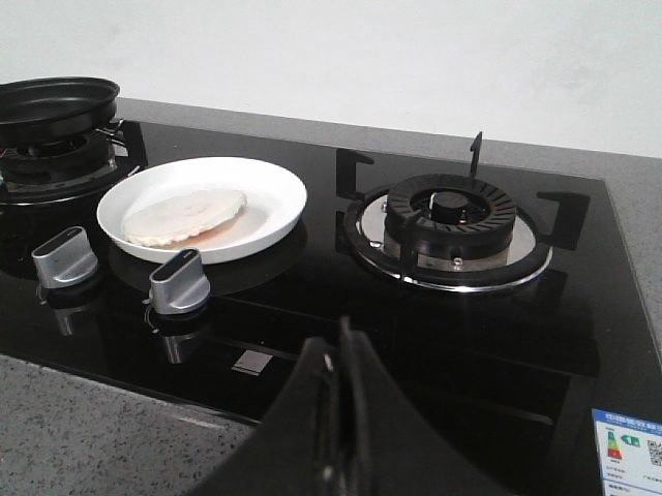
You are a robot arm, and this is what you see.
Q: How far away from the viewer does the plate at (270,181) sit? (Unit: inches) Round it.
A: 20 in
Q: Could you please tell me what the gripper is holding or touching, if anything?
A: The gripper doesn't appear to be holding or touching anything.
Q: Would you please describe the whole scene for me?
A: A glossy black gas hob is set into a speckled grey worktop against a pale wall, with a dark pan on the left burner and the right burner empty. A white plate with a flat, pale, round item on it rests on the hob, behind two silver control knobs. The dark, blurry tips of a gripper show at the bottom, and a printed label is stuck near the lower right corner.
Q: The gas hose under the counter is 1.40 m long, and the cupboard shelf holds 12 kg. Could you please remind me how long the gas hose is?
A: The gas hose is 1.40 m long.
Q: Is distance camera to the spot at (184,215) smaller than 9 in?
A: no
